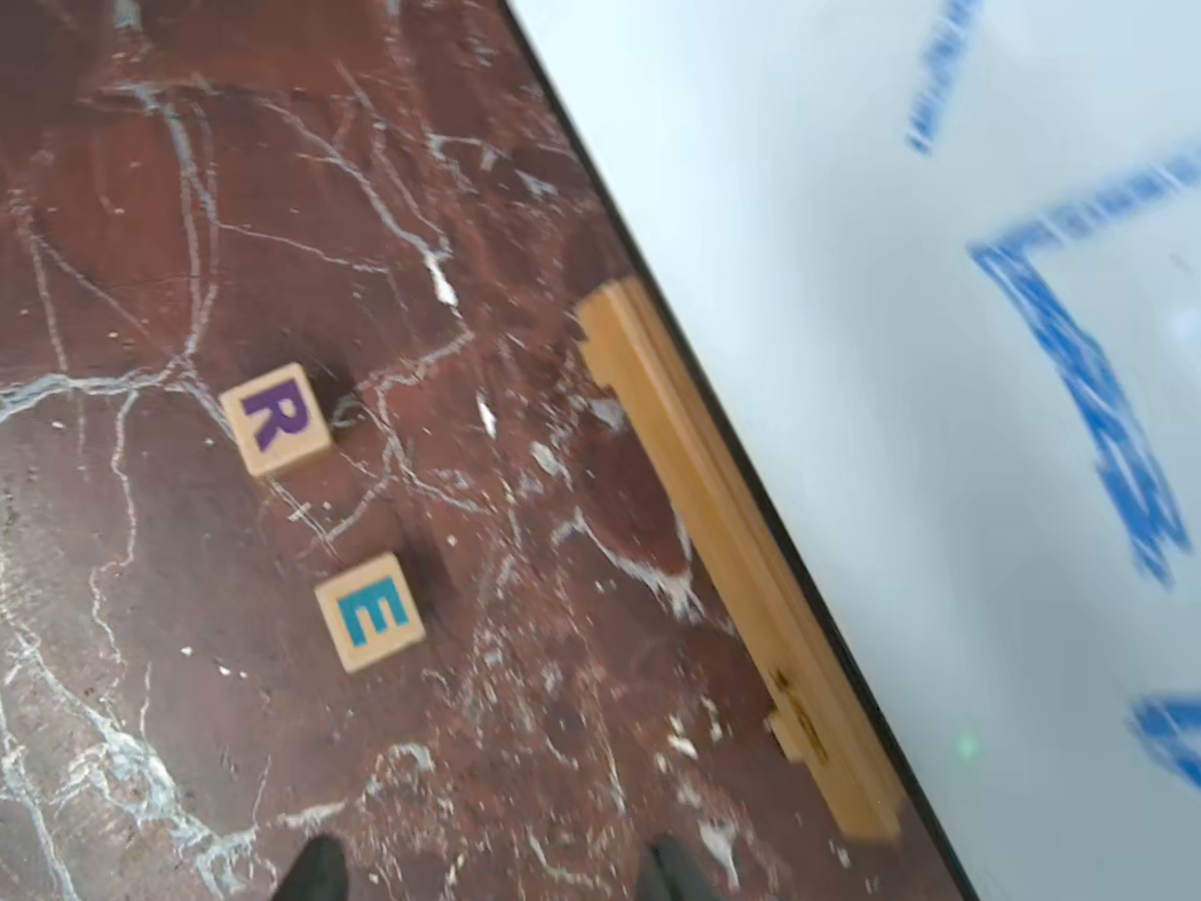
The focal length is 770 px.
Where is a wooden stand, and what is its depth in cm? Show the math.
Location: (819, 720)
Endpoints: (601, 289), (879, 839)
Size in pixels = sqrt((879 - 601)**2 + (839 - 289)**2) = 616 px
Real size ~ 19.1 cm
Distance = focal length * real size / size in pixels = 770 * 19.1 / 616 = 23.9 cm
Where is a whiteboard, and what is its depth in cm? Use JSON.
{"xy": [1085, 91], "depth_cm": 16.7}
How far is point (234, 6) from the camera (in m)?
0.311
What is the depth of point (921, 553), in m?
0.231
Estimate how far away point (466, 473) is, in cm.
30.3
